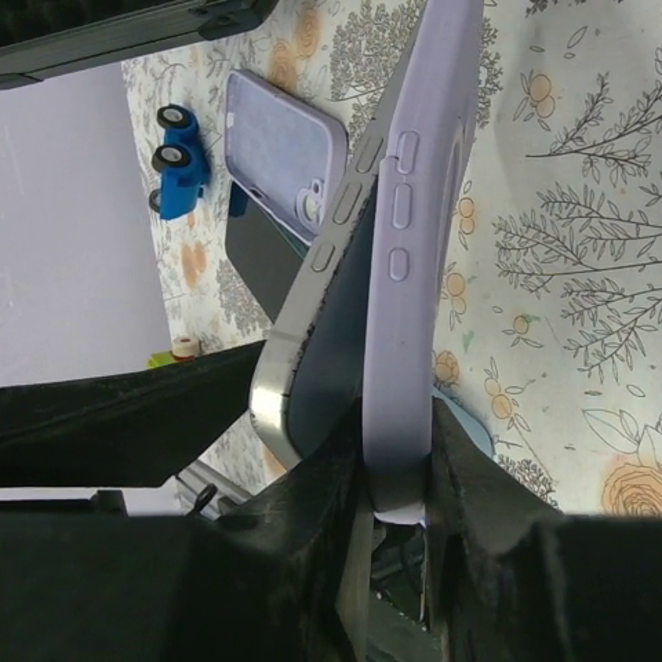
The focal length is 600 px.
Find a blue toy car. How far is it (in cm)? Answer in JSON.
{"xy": [179, 157], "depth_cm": 47.5}
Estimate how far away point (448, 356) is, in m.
0.30
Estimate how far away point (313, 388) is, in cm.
12.3
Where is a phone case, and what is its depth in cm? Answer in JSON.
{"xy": [432, 130], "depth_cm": 12.8}
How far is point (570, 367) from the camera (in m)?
0.24
